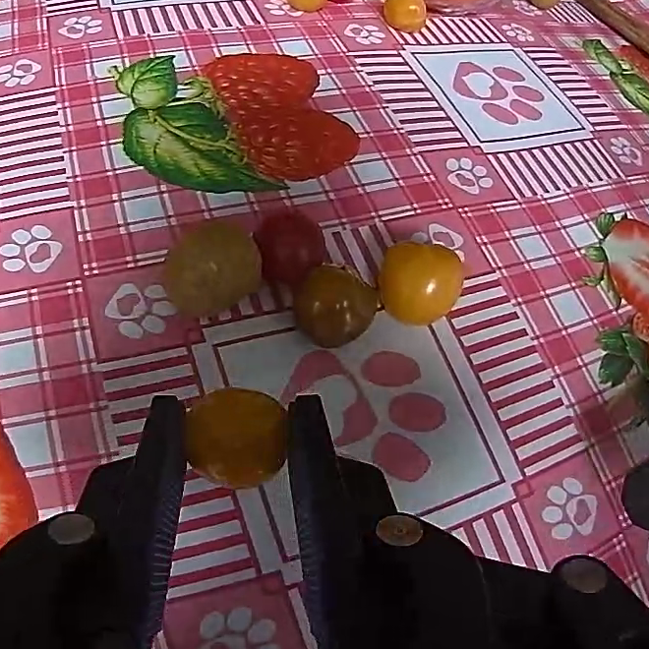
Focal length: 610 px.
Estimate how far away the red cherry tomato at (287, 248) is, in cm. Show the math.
True size ~ 1.9 cm
Endpoints: (260, 256), (323, 240)
Size in the image = sqrt((323 - 260)**2 + (256 - 240)**2) = 65 px
Depth = focal length * true size / size in the image = 610 * 1.9 / 65 = 17.8 cm
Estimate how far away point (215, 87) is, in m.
0.234
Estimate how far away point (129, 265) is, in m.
0.180
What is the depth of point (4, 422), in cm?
14.7
